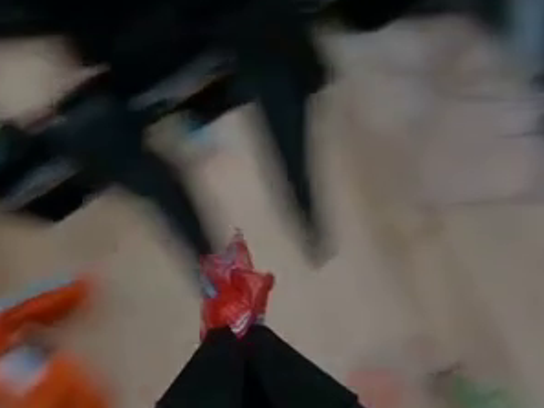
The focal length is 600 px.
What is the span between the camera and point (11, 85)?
493 mm

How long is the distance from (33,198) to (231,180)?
0.234 metres

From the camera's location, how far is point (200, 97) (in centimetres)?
21.8

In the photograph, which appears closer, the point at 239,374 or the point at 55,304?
the point at 239,374

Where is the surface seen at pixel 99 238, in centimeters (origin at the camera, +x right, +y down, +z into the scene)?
(-11.9, 2.4, 39.6)

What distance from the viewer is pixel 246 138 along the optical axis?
0.487 m

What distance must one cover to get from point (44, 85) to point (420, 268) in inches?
13.37

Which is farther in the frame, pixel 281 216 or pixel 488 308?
pixel 281 216

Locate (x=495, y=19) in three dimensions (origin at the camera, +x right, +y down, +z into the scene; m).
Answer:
(0.211, -0.178, 0.632)

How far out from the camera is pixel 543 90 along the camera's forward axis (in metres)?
0.583

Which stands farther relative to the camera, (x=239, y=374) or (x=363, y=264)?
(x=363, y=264)

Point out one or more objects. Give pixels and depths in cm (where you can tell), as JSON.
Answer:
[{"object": "red candy", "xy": [229, 289]}, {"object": "orange packets", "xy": [33, 366], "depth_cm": 30.2}]

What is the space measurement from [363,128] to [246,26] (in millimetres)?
337

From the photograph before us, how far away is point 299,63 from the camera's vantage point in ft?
0.658

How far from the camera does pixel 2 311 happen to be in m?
0.328

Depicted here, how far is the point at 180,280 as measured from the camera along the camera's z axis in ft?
1.253

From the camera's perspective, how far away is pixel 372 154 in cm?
49.4
